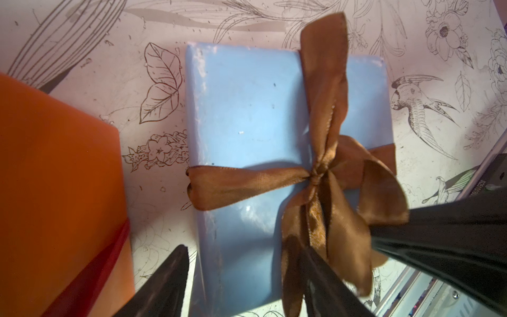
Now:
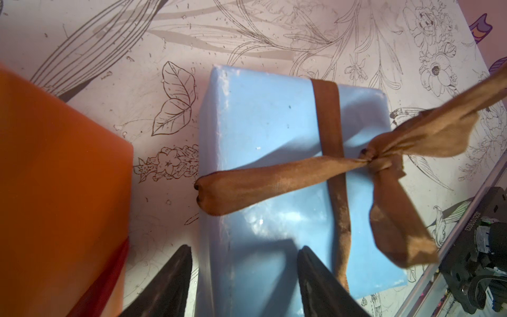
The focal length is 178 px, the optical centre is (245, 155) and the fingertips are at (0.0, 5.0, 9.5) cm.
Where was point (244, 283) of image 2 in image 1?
[232, 268]
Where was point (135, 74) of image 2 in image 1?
[116, 59]
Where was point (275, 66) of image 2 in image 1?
[265, 40]
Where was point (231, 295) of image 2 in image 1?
[220, 281]
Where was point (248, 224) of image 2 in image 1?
[235, 212]
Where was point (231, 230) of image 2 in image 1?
[217, 218]
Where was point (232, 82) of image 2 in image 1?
[209, 61]
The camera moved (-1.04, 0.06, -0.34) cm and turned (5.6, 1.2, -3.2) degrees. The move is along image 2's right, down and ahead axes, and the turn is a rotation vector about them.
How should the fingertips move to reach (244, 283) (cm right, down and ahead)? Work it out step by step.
Same point in image 1: (232, 268)
Lens distortion: small
Without the rotation = (232, 268) rotated by (-5.6, -1.2, 3.2) degrees = (220, 293)
Parallax in x = 220 - 244 = -24 px
Pixels from centre = 220 - 245 = -25 px
Depth = (focal length × move right - pixels from centre × move ahead) / parallax = (178 × (-1.04) - (-25) × (-0.34)) / (-24) = (-185.12 - 8.5) / (-24) = -193.62 / (-24) = 8.1 cm
Right of the camera ≈ 0.0 cm
Down from the camera ≈ 5.4 cm
From the fingertips = (right, down, depth) - fingertips = (0.0, 5.4, 8.1) - (0.0, 5.0, 9.5) = (0.0, 0.4, -1.4) cm
Between the fingers? yes
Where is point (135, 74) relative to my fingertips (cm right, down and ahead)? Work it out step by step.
Same point in image 1: (116, 59)
Lens distortion: small, but non-square pixels can throw off triangulation
Depth ≈ 15.5 cm
Right of the camera ≈ -9.6 cm
Down from the camera ≈ -6.7 cm
From the fingertips = (right, down, depth) - fingertips = (-9.6, -6.7, 15.5) - (0.0, 5.0, 9.5) = (-9.6, -11.7, 6.0) cm
Between the fingers? no
